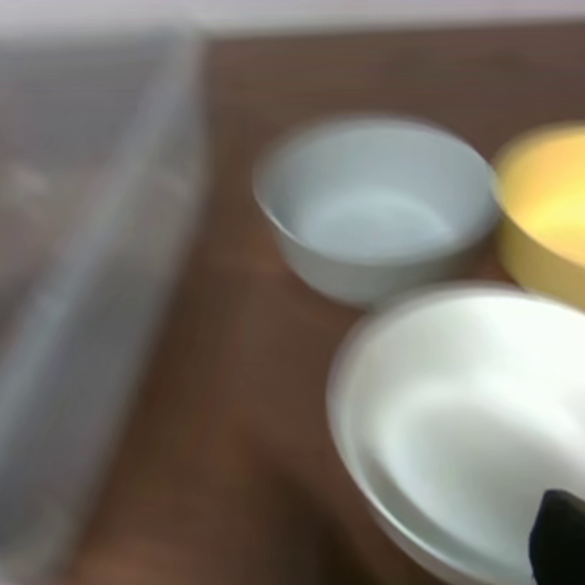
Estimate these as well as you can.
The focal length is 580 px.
Input: To pick up the container at x=373, y=185, how wide is it across?
[A] 33.2cm
[B] 23.5cm
[C] 16.7cm
[D] 11.8cm
Output: D
